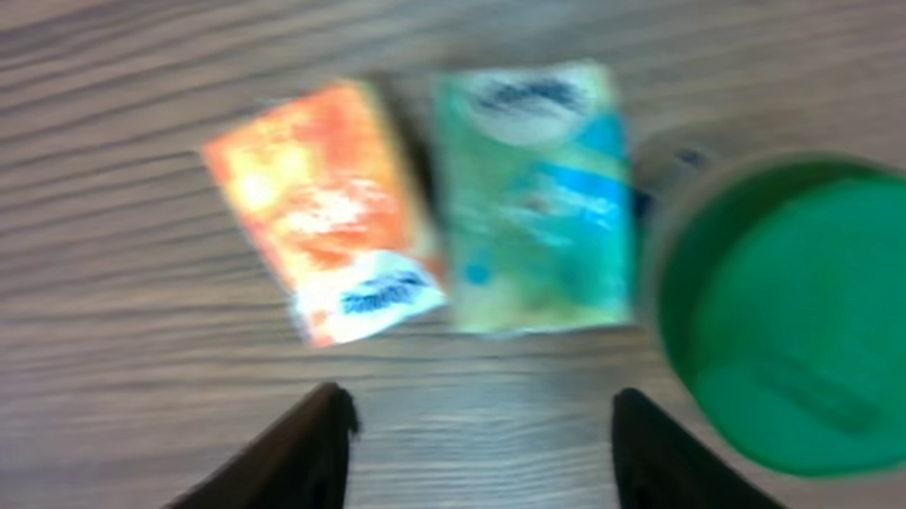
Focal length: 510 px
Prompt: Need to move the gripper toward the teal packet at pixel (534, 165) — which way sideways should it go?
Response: right

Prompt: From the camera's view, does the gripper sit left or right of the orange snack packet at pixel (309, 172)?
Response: right

